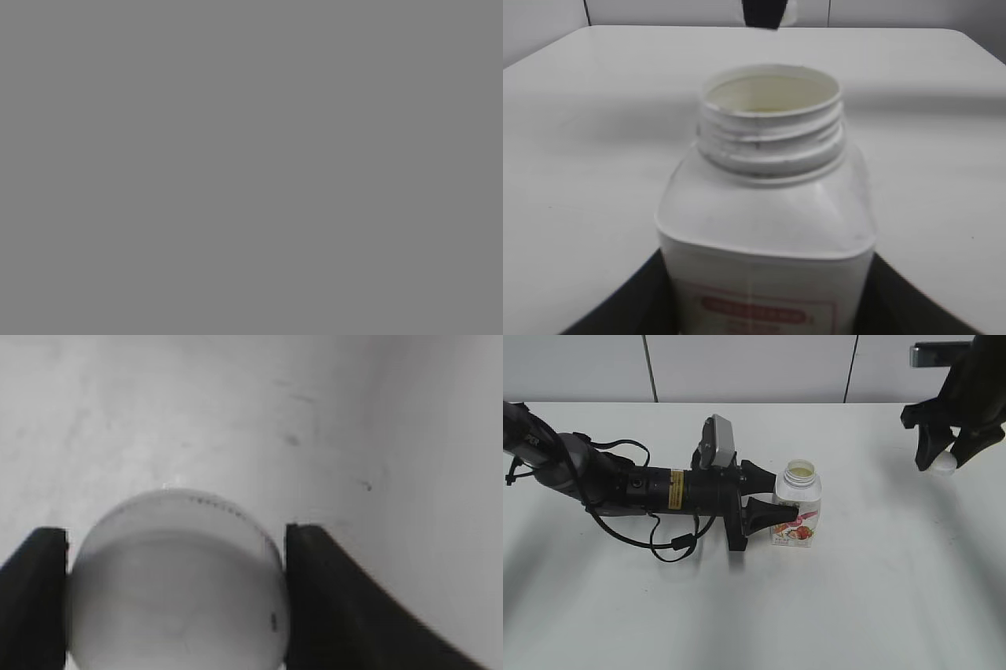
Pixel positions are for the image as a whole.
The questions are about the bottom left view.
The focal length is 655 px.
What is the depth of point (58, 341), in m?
0.21
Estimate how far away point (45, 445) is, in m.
0.22
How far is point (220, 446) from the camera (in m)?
0.21
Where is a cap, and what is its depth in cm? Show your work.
Pixel: (175, 600)
Edge pixels: (67, 603), (286, 603)
Size in pixels = 286 - 67 = 219 px
Actual size: about 3.7 cm
Depth = focal length * actual size / size in pixels = 655 * 3.7 / 219 = 11.1 cm
